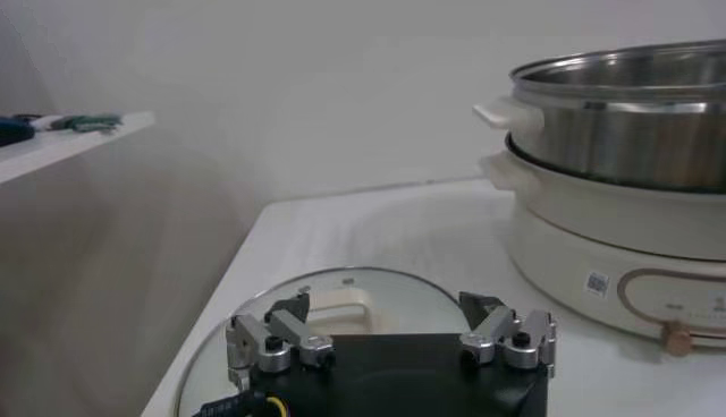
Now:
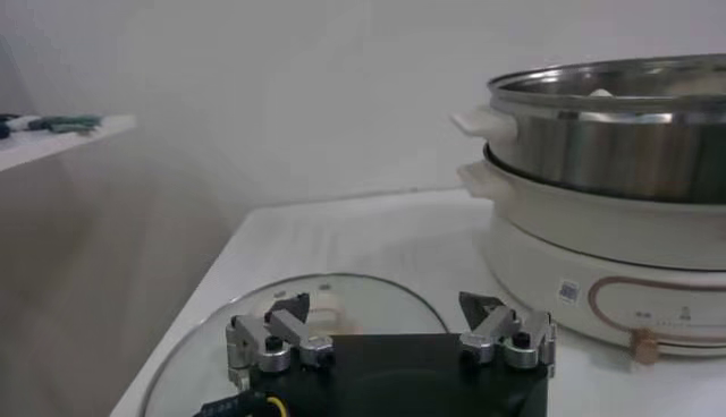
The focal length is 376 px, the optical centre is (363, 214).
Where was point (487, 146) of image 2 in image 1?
[509, 137]
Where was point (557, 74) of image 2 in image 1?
[583, 61]
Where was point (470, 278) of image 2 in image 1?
[493, 270]
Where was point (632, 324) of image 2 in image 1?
[663, 316]
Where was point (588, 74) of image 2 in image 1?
[613, 60]
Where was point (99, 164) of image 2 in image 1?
[119, 163]
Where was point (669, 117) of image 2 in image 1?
[704, 106]
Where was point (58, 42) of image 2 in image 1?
[77, 43]
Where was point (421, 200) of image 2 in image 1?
[438, 191]
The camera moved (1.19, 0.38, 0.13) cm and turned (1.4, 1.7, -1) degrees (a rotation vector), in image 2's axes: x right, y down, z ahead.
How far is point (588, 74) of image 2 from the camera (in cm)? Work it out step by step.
Same point in image 1: (613, 60)
Lens distortion: small
Corrected for the turn = (613, 60) rotated by (-1.4, -1.7, 1) degrees = (597, 78)
Disparity in x = 597 - 588 = 9 px, too small to triangulate
Depth ≈ 44.1 cm
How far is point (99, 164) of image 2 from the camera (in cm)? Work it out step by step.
Same point in image 1: (119, 163)
Lens distortion: small
Corrected for the turn = (119, 163) rotated by (-1.4, -1.7, 1) degrees = (105, 167)
Disparity in x = 105 - 99 = 6 px, too small to triangulate
Depth ≈ 69.7 cm
